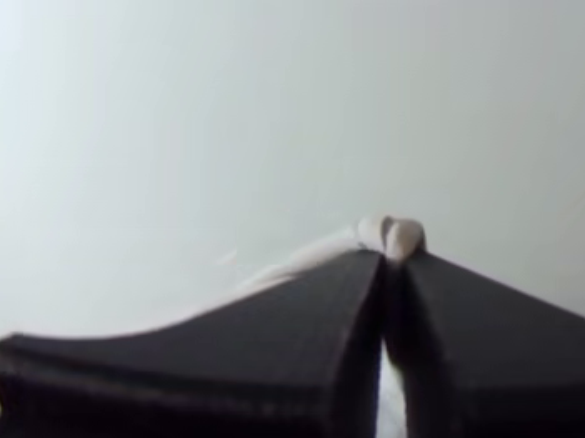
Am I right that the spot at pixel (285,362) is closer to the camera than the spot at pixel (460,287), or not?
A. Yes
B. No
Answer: A
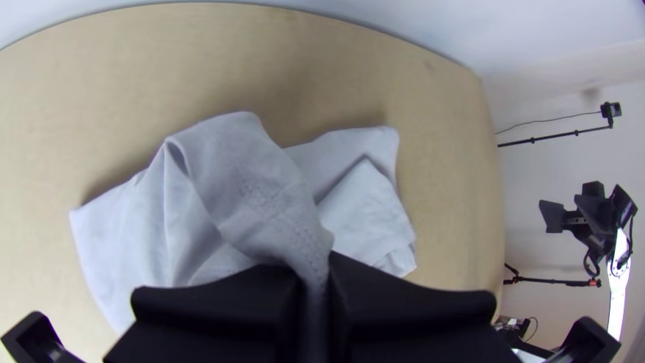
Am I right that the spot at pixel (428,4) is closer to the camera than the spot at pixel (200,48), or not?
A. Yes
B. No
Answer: B
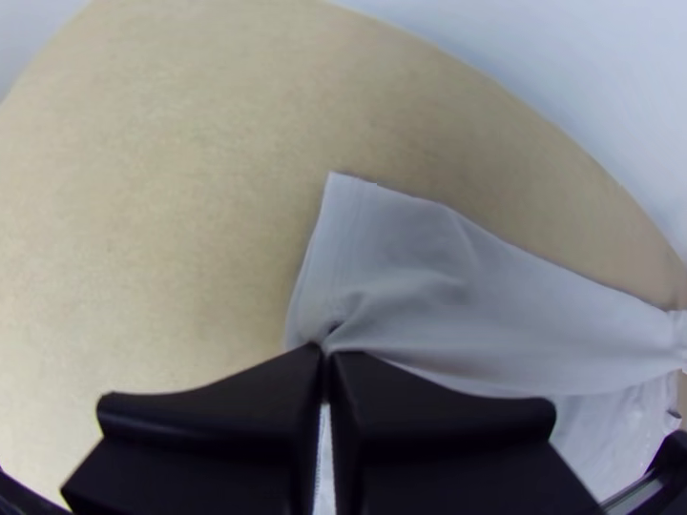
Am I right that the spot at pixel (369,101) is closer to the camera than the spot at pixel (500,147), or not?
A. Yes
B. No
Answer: A
